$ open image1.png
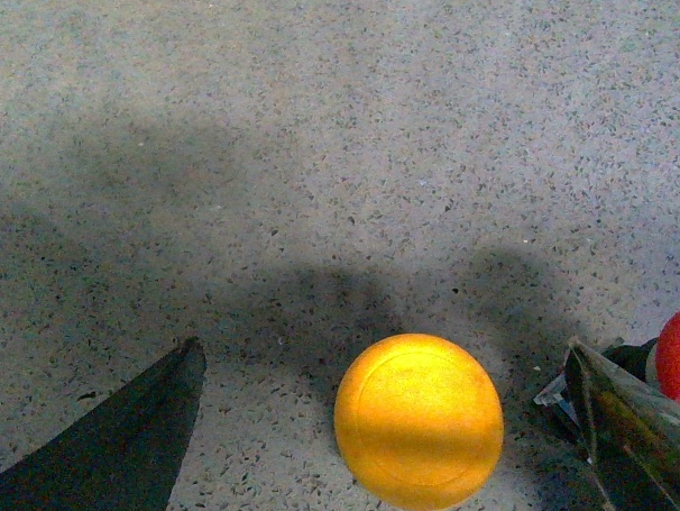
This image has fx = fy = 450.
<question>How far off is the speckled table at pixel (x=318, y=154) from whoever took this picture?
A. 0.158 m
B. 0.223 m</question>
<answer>B</answer>
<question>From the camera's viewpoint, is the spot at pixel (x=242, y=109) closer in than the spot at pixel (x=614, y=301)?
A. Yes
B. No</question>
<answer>B</answer>
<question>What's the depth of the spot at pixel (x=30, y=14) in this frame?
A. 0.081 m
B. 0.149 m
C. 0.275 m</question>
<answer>C</answer>
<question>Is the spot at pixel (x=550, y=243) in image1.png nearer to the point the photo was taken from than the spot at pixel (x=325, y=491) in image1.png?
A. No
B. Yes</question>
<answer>A</answer>
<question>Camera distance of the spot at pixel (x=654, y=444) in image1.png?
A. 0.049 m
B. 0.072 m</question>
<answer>B</answer>
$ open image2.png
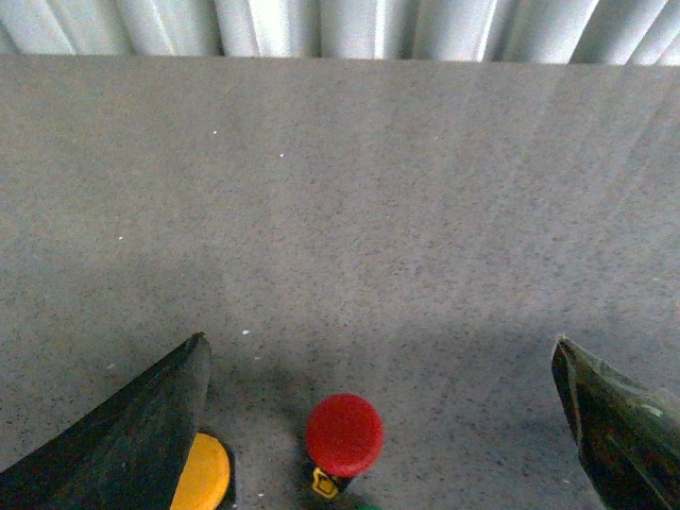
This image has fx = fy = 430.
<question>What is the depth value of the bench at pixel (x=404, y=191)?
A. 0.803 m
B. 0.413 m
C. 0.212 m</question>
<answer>B</answer>
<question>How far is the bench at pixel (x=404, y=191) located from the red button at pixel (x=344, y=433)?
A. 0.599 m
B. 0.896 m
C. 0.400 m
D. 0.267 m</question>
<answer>D</answer>
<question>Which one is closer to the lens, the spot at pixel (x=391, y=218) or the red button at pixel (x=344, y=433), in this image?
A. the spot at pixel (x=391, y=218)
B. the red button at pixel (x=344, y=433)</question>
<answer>B</answer>
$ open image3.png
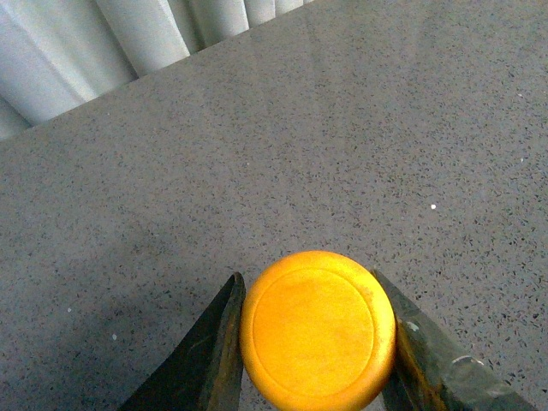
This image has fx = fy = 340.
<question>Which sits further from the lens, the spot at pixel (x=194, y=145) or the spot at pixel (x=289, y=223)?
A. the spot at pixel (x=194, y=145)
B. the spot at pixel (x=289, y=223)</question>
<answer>A</answer>
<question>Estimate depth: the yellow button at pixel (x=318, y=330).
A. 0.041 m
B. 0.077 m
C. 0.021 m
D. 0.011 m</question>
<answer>B</answer>
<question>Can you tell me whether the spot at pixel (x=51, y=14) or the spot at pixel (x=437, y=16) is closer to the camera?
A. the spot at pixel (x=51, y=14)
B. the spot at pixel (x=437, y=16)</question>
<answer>A</answer>
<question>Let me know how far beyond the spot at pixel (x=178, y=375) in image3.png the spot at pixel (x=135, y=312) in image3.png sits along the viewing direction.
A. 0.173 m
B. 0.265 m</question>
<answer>A</answer>
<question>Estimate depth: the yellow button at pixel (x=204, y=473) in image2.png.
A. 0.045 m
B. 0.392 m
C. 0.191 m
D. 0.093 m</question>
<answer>C</answer>
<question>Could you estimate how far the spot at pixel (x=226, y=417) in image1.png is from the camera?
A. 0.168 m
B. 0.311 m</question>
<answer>A</answer>
